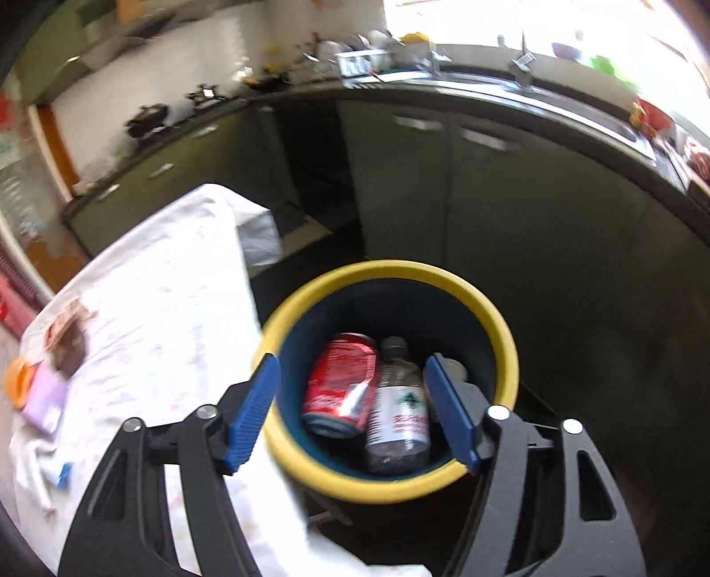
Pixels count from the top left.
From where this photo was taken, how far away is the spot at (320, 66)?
Roughly 0.945 m.
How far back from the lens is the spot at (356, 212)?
Roughly 1.003 m.
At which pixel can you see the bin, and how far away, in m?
(506, 351), 0.198 m
